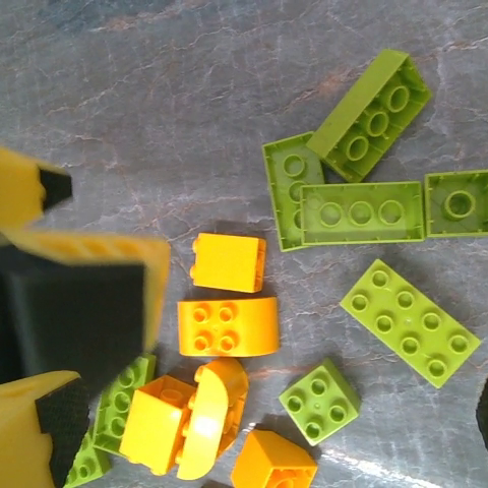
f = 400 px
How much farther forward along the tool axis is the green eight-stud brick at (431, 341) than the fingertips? around 3 inches
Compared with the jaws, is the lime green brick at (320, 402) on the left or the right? right
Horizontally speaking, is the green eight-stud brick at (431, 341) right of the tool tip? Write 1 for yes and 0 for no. 1
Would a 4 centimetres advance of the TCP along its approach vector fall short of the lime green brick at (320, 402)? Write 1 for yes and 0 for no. 1
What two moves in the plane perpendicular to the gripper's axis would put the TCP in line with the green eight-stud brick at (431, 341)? right: 3 inches, down: 2 inches
